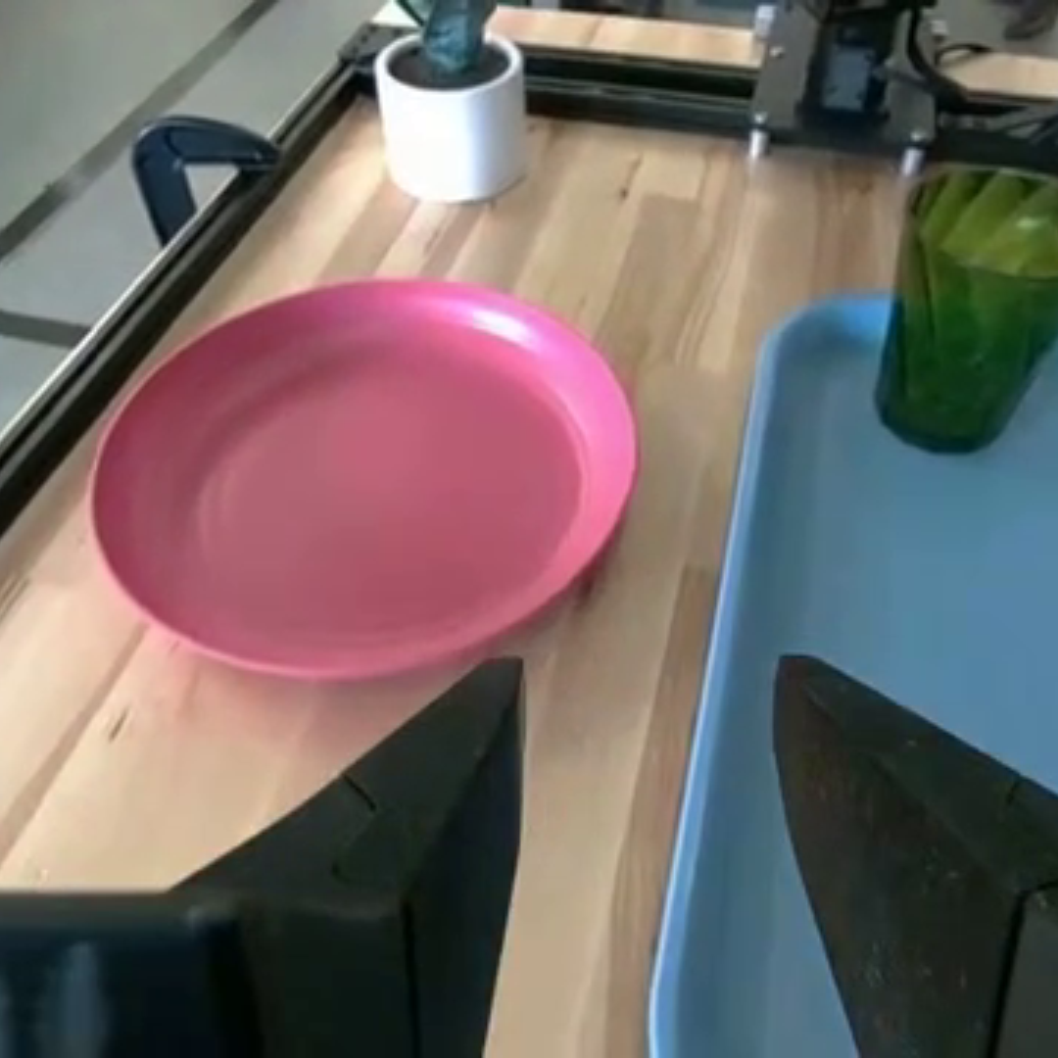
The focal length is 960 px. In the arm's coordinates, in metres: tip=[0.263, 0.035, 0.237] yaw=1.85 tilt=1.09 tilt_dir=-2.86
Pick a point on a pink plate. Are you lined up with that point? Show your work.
Pink plate: at (368, 459)
Going straight down, the gripper lands: below the image
Offset right in the image ≈ -0.117 m
Offset up in the image ≈ 0.291 m
Image right, in the arm's axes = (cos(yaw), sin(yaw)) = (cos(1.85), sin(1.85)) = (-0.276, 0.961)
Image up, in the arm's axes = (-sin(yaw), cos(yaw)) = (-0.961, -0.276)
Move = offset right × image right + offset up × image up = -0.117 × (-0.276, 0.961) + 0.291 × (-0.961, -0.276) = (-0.247, -0.193) m
New position = tip + move = (0.263, 0.035) + (-0.247, -0.193) = (0.016, -0.158) m
Distance to move = √((-0.247)² + (-0.193)²) = 0.313 m
Lined up (within 0.02 m)? 0.313 ≥ 0.02, so no
